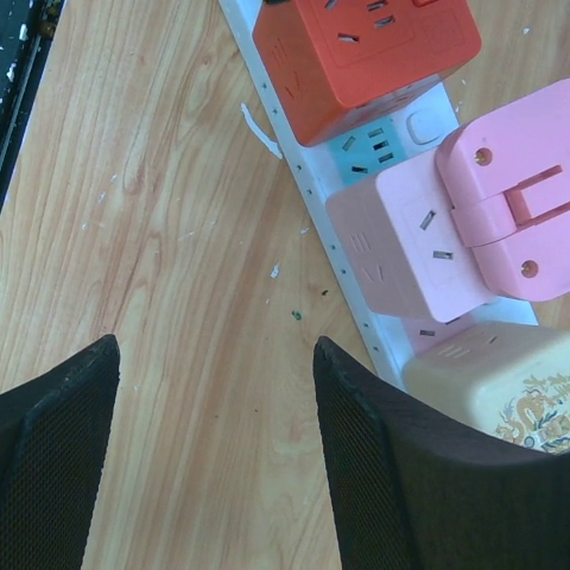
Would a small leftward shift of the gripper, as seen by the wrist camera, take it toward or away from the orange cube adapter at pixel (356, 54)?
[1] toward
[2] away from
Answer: 2
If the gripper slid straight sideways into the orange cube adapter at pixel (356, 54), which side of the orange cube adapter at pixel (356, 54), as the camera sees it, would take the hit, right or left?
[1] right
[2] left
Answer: 2
